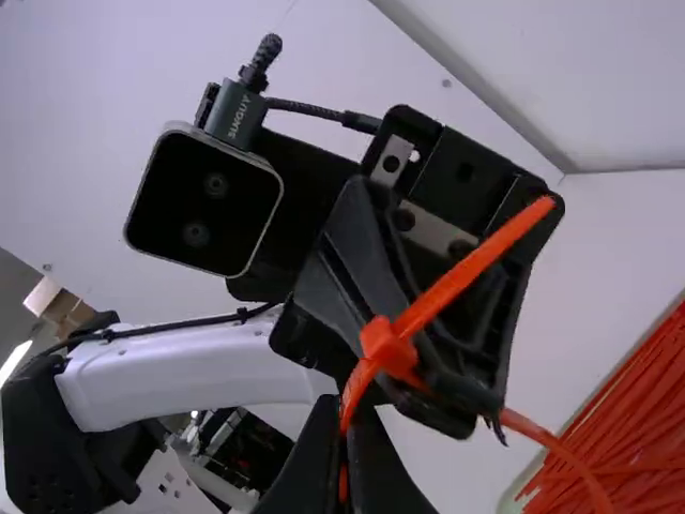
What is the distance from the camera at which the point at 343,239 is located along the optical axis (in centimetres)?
12.2

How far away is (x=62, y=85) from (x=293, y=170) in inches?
31.69

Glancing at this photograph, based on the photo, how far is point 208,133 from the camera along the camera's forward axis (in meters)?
0.13

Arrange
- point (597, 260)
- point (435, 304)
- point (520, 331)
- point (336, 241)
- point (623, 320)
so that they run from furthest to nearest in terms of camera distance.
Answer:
point (520, 331), point (597, 260), point (623, 320), point (336, 241), point (435, 304)

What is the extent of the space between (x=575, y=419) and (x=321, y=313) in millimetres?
453

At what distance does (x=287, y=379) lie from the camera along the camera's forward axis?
26.0cm

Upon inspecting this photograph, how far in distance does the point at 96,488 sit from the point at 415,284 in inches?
11.72

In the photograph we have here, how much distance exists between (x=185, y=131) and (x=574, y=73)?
0.66 meters

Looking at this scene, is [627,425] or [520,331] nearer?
[627,425]

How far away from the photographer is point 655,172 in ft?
2.02

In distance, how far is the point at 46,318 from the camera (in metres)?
2.66

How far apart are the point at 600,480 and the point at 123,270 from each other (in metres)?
0.79

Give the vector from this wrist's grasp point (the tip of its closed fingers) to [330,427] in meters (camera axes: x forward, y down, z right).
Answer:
(-0.020, -0.005, -0.003)

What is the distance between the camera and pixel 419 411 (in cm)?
7.3

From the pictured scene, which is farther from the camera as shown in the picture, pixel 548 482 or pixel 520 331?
pixel 520 331

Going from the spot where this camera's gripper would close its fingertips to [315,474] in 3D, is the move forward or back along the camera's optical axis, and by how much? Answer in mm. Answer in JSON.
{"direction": "back", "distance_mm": 35}

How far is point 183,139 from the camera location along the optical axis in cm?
12.5

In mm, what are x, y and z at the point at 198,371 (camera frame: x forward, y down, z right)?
(265, 69, -92)

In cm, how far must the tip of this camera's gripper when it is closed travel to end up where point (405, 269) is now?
3.7

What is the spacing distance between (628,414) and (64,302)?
3.06 metres

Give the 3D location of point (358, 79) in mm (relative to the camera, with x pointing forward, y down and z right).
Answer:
(772, -336, 26)

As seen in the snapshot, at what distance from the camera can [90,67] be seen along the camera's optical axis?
731mm

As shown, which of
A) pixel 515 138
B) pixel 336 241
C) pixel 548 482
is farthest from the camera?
pixel 515 138

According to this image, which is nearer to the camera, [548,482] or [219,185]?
[219,185]

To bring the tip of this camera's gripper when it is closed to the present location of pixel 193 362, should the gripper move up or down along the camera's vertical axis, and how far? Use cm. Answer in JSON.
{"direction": "down", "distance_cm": 2.8}

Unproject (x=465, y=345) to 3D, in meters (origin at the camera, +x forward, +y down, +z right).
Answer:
(0.084, 0.017, 0.024)

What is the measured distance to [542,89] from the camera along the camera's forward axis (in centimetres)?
69.2
